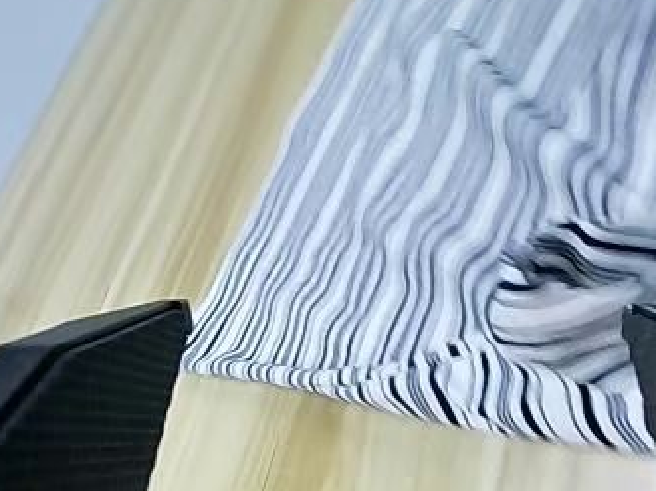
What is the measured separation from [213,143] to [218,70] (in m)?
0.094

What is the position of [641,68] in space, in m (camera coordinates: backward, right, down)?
(-0.216, 0.117, -0.067)

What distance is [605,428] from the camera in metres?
0.165

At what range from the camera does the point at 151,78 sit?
677 millimetres

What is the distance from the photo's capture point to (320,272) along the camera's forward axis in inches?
12.20

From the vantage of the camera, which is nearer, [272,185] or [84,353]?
[84,353]

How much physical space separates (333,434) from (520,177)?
0.435ft

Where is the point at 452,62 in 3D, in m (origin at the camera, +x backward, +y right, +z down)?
(-0.305, 0.064, -0.093)

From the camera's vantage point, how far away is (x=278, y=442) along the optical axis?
0.276 meters

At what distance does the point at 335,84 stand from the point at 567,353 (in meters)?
0.259

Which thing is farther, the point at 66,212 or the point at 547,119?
the point at 66,212

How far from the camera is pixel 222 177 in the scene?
448 mm

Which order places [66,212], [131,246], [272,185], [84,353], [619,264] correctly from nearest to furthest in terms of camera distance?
[84,353], [619,264], [272,185], [131,246], [66,212]

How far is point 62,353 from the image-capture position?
7.2 cm

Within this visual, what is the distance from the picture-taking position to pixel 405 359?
23.8cm

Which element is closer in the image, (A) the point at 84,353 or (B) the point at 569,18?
(A) the point at 84,353

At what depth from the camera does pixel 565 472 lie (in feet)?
0.563

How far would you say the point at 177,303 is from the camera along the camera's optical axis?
9.5 centimetres

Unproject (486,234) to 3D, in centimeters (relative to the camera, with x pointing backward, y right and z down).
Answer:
(-23.6, 6.4, -0.5)

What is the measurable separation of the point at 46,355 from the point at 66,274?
22.08 inches

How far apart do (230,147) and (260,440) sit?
0.799 ft

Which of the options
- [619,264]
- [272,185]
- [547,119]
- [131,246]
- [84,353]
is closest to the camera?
[84,353]
